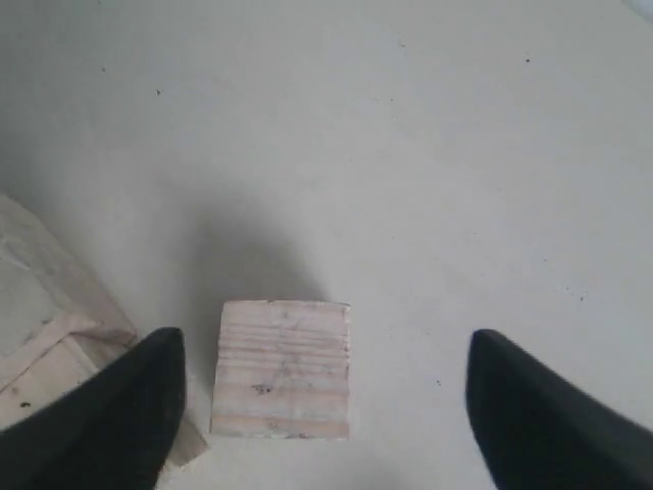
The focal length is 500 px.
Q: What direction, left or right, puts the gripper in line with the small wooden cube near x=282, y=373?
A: left
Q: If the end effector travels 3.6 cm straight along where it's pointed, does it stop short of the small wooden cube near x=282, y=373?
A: yes
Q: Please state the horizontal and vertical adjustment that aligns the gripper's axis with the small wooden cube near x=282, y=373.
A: left: 1.5 cm, then down: 4.4 cm
